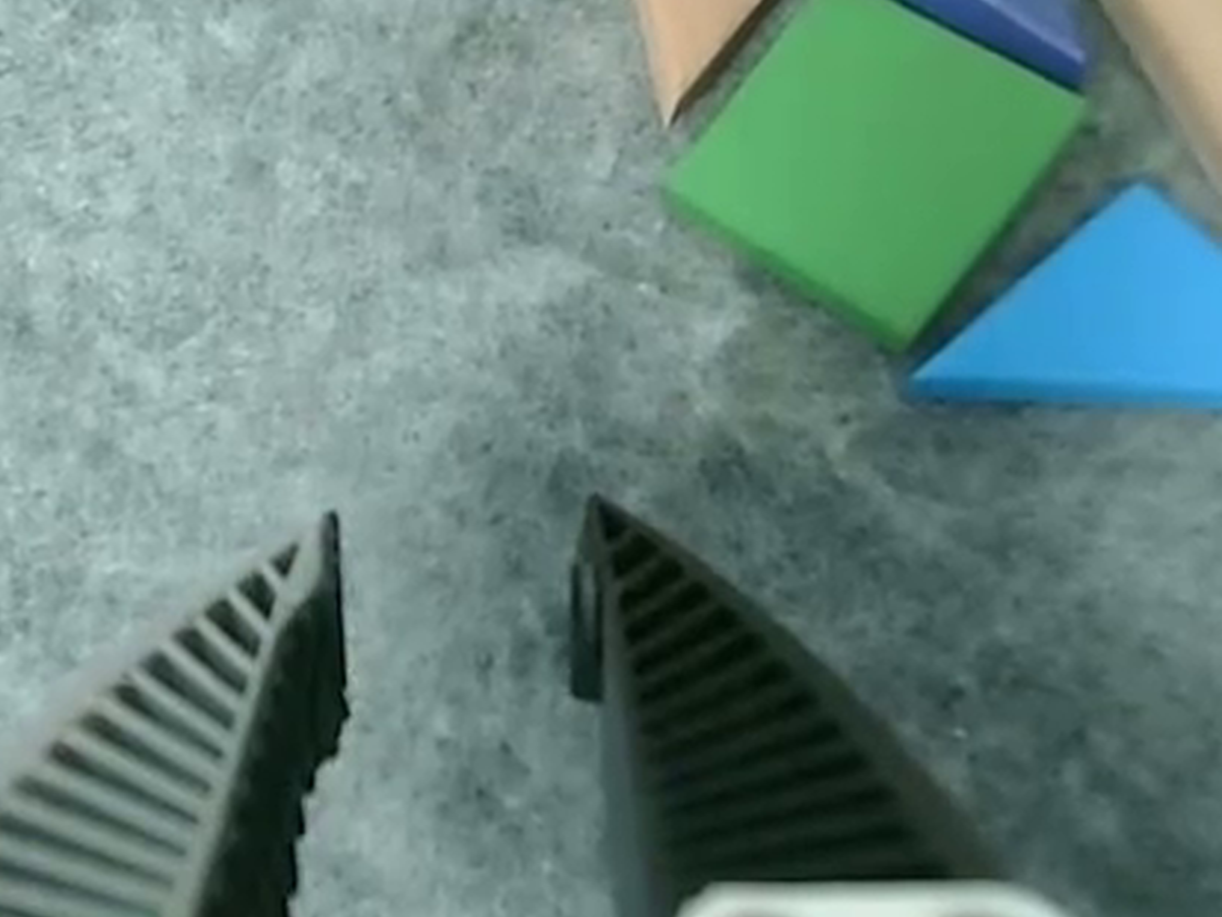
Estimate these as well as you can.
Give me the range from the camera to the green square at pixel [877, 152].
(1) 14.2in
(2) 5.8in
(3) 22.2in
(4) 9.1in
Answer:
2
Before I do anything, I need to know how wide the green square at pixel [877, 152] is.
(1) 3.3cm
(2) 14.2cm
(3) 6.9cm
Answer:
1
